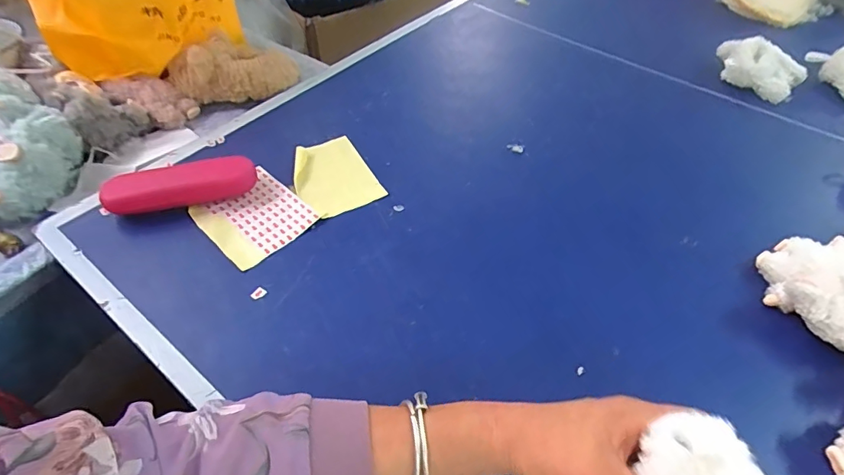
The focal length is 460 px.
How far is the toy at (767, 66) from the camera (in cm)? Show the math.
Edges: (718, 46), (799, 84)
Real size ≈ 13.6 cm
Size in pixels = √((799 - 718)² + (84 - 46)²) = 89 px
Depth = focal length · real size / size in pixels = 460 · 13.6 / 89 = 70.3 cm
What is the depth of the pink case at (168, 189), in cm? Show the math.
Edges: (99, 199), (256, 172)
Real size ≈ 17.4 cm
Size in pixels = √((256 - 99)² + (199 - 172)²) = 159 px
Depth = focal length · real size / size in pixels = 460 · 17.4 / 159 = 50.3 cm
